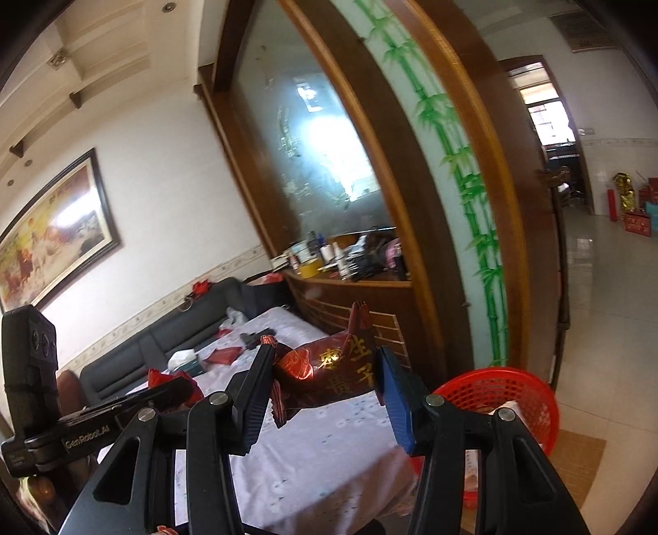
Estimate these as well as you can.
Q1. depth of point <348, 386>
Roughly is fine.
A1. About 10 cm

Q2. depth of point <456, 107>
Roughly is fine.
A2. About 27 cm

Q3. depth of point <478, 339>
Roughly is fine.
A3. About 65 cm

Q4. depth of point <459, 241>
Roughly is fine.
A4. About 57 cm

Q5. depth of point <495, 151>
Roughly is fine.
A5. About 26 cm

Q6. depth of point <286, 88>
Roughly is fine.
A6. About 80 cm

